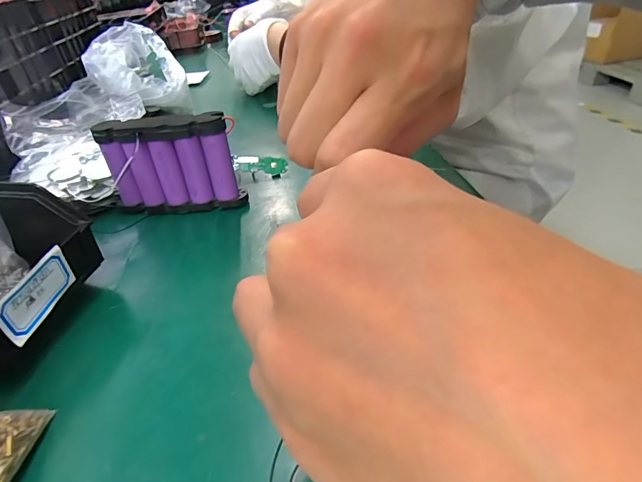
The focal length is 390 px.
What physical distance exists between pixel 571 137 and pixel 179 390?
74.5 cm

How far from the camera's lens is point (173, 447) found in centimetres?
18.1

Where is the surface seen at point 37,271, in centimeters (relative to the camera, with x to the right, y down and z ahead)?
(-16.4, 1.7, 21.8)

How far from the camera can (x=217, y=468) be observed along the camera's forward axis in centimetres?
17.3

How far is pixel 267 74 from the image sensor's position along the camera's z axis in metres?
0.552

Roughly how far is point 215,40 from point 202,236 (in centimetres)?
94.8

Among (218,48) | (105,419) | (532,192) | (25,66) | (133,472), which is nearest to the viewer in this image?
(133,472)

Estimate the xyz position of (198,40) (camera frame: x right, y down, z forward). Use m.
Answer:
(-0.310, -0.507, 0.945)

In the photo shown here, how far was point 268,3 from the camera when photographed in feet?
2.263

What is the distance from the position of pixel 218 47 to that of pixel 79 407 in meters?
1.083

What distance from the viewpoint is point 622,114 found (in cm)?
234.0

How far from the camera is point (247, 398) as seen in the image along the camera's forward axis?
0.197m

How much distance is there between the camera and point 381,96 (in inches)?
5.87

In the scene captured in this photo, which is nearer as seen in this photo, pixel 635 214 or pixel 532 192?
pixel 532 192

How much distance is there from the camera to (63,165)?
0.356 meters

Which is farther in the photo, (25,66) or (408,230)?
(25,66)

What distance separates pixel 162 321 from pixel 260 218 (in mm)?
118

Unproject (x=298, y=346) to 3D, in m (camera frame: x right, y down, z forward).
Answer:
(-0.005, 0.020, 0.078)

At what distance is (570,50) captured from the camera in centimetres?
63.8

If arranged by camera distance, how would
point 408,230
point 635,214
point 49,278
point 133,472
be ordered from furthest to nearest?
point 635,214, point 49,278, point 133,472, point 408,230

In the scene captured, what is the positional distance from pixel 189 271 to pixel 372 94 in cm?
19.3

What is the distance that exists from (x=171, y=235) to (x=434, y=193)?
11.20 inches
